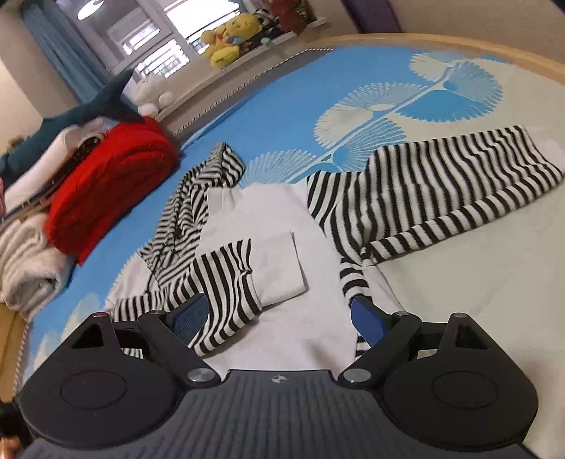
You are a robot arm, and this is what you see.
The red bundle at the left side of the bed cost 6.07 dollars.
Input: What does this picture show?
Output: A black two-fingered gripper reaches over a bed with a blue and cream patterned cover, where black-and-white striped and white clothes are spread out, with soft toys and a window nearby.
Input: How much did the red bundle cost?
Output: The red bundle cost 6.07 dollars.
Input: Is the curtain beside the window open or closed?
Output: The curtain is pulled open.
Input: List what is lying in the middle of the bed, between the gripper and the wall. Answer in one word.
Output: Clothing
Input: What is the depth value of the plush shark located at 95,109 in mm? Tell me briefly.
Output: The plush shark located at 95,109 sits about 730 millimeters away.
